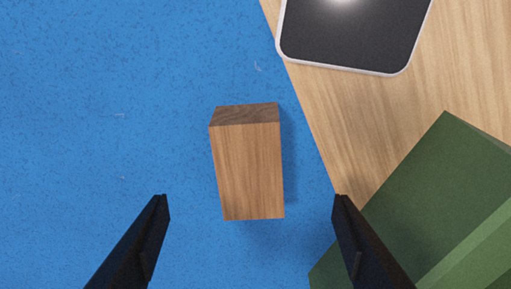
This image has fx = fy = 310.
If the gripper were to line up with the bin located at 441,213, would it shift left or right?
The bin located at 441,213? right.
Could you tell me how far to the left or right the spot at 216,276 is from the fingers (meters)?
For the spot at 216,276: 0.029 meters left.
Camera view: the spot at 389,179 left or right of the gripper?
Right, as far as I can tell.
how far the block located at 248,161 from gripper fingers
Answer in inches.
About 1.2 inches straight-line.
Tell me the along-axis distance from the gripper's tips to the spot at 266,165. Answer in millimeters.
Still 28 millimeters.
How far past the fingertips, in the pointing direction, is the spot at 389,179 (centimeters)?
Roughly 5.2 centimeters.
